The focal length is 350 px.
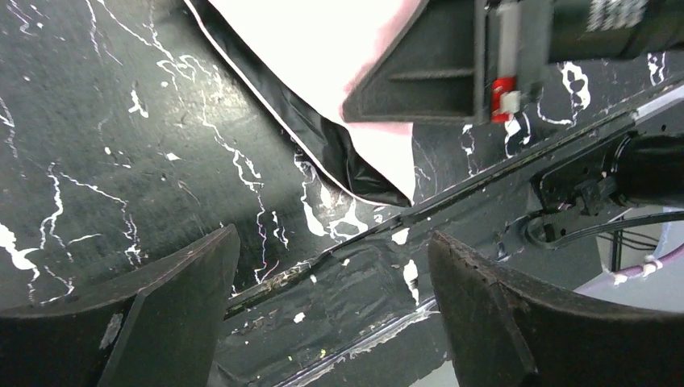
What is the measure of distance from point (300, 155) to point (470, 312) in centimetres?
15.8

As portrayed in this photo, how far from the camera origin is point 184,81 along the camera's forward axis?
20.8 centimetres

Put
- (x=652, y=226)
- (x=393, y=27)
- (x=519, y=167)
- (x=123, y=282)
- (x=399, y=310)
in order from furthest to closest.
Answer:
(x=652, y=226) → (x=519, y=167) → (x=399, y=310) → (x=393, y=27) → (x=123, y=282)

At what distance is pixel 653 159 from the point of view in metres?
0.276

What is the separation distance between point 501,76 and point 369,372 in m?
0.219

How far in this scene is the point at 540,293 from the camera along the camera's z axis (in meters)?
0.081

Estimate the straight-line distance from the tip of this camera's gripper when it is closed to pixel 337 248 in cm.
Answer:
10.0

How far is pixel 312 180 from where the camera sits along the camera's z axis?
9.31 inches

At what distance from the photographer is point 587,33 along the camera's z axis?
14.4cm

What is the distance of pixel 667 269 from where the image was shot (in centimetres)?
34.9

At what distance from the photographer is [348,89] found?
21.1cm

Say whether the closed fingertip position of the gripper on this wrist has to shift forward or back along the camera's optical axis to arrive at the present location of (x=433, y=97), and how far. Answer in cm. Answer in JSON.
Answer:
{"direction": "forward", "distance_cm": 3.2}

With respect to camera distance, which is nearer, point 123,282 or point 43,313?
point 43,313

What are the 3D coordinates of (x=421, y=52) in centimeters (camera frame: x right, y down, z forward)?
(4.3, -7.3, 17.5)

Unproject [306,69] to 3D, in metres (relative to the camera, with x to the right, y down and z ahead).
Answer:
(-0.018, -0.078, 0.212)

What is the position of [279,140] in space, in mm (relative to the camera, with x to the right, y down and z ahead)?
(-37, -37, 228)

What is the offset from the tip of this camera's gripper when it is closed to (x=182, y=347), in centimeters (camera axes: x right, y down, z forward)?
(-4.1, 2.5, -5.1)

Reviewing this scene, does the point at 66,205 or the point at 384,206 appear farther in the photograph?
the point at 384,206

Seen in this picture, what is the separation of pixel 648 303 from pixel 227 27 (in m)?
0.454

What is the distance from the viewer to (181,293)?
0.097m

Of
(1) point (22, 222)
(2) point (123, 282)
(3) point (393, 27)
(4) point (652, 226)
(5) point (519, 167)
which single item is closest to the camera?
(2) point (123, 282)

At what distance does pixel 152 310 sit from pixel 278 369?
0.608 ft

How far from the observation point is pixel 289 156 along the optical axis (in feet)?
0.757

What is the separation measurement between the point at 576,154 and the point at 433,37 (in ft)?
0.686

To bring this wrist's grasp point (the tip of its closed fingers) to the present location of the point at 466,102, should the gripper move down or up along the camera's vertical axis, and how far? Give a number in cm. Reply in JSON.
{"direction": "up", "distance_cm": 6.5}

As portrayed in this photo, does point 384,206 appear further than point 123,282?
Yes

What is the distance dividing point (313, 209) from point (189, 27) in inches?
5.32
